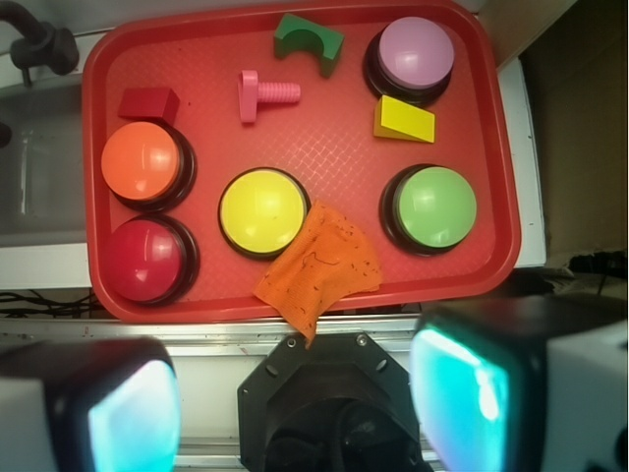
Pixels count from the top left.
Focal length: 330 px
Prompt: Point to a pink button.
Response: 413,54

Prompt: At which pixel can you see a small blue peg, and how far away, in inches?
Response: not in view

Prompt: Locate the red tray and estimate the distance from the camera (inches).
Response: 216,289, 12 in

Prompt: Find the green arch block and give the pixel.
Response: 309,41

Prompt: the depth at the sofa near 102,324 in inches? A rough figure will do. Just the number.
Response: no sofa in view

